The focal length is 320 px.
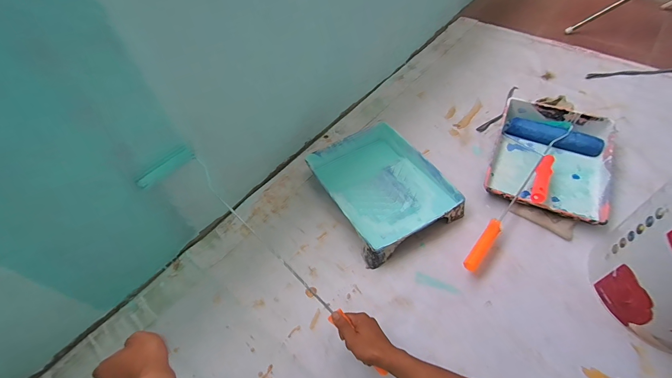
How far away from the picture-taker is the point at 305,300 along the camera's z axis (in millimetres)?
697

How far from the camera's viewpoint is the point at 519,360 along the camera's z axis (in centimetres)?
60.5

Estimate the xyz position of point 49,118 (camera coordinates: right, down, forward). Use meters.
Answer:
(-0.412, -0.101, 0.461)

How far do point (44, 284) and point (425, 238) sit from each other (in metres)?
0.747

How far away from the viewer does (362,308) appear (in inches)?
26.61

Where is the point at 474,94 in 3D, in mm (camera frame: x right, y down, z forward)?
(447, -306, 1032)

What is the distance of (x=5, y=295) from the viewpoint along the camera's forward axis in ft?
1.706

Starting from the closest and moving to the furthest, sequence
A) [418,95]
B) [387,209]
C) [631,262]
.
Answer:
[631,262] < [387,209] < [418,95]

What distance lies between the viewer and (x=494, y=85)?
1055 millimetres

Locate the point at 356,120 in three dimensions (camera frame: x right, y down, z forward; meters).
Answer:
(0.064, -0.220, 1.026)

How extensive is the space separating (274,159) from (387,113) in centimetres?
40.2

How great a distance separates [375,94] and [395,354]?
818 mm

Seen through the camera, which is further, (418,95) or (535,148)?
(418,95)

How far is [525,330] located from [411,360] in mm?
299

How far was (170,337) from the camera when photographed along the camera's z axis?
0.663m

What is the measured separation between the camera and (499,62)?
3.620 feet

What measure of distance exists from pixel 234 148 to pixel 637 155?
103.2 cm

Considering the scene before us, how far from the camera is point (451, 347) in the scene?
0.636 meters

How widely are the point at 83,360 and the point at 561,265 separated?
3.302 feet

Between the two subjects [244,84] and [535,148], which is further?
[535,148]

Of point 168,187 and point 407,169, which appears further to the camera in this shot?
point 407,169

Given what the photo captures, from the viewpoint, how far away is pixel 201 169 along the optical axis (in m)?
0.656

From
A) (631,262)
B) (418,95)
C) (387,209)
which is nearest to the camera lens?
(631,262)
